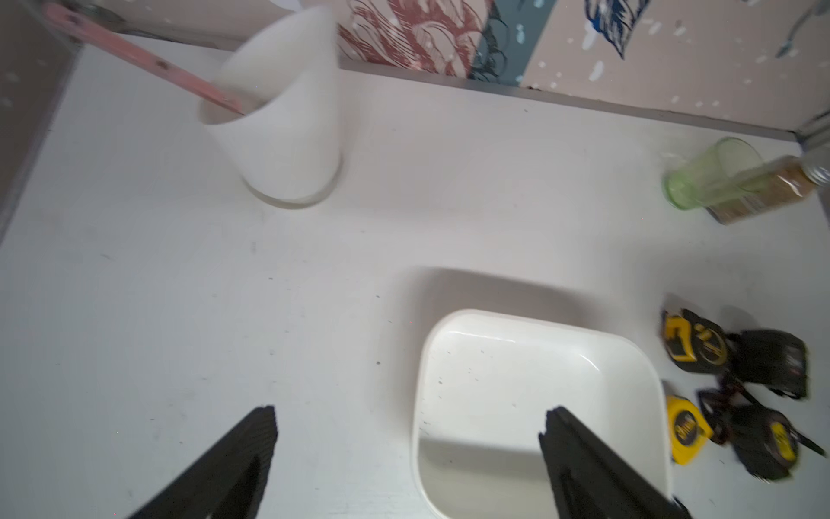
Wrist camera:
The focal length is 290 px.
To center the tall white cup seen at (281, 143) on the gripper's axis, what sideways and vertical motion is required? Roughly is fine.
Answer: left: 10 centimeters / up: 6 centimeters
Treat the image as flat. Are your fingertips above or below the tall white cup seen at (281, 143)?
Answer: below
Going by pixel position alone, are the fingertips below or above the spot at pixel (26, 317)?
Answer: below
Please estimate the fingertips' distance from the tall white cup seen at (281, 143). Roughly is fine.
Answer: 21 centimeters
